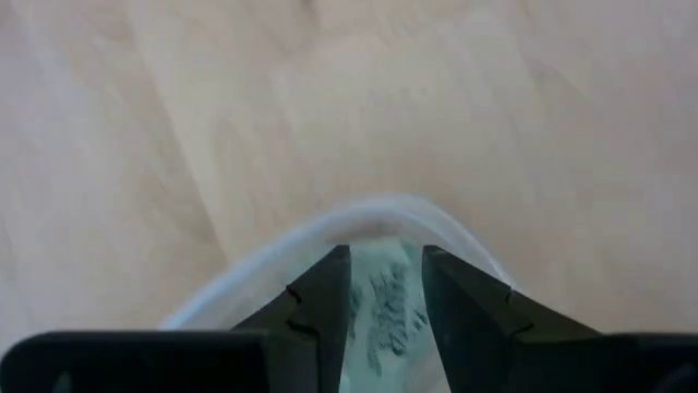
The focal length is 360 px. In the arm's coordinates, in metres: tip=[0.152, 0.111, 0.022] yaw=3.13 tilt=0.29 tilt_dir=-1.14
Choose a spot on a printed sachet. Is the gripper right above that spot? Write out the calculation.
Printed sachet: pixel (383, 310)
Where the gripper would land: (387, 238)
Offset right in the image ≈ -0.002 m
Offset up in the image ≈ -0.027 m
Image right, in the arm's axes = (cos(yaw), sin(yaw)) = (cos(3.13), sin(3.13)) = (-1.000, 0.012)
Image up, in the arm's axes = (-sin(yaw), cos(yaw)) = (-0.012, -1.000)
Move = offset right · image right + offset up · image up = -0.002 · (-1.000, 0.012) + (-0.027) · (-0.012, -1.000) = (0.002, 0.027) m
New position = tip + move = (0.152, 0.111) + (0.002, 0.027) = (0.154, 0.138) m
Length of the move = √(0.002² + 0.027²) = 0.027 m
Lined up (within 0.02 m)? 0.027 ≥ 0.02, so no
